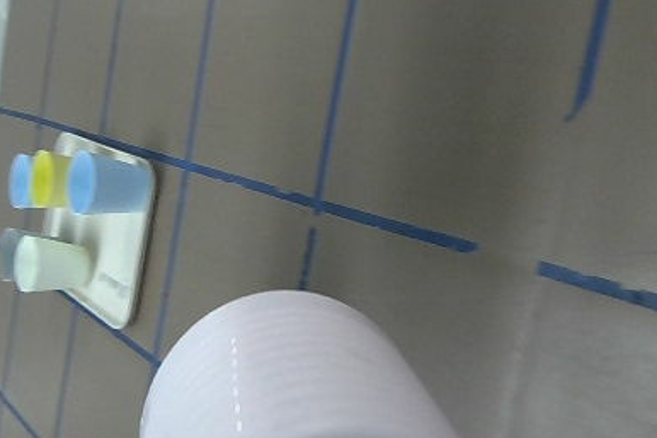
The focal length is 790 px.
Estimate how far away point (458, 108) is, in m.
0.602
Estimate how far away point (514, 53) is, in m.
0.564
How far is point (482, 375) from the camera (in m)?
0.569
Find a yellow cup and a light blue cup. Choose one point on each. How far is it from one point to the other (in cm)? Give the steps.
Yellow cup: pixel (48, 166), depth ~ 103.8 cm
Light blue cup: pixel (106, 184), depth ~ 92.9 cm
Offset in the image plane ~ 10.2 cm
Depth offset = 103.8 - 92.9 = 10.9 cm
Total distance = sqrt(offset in the image plane**2 + depth offset**2) = sqrt(10.2**2 + 10.9**2) = 14.9 cm
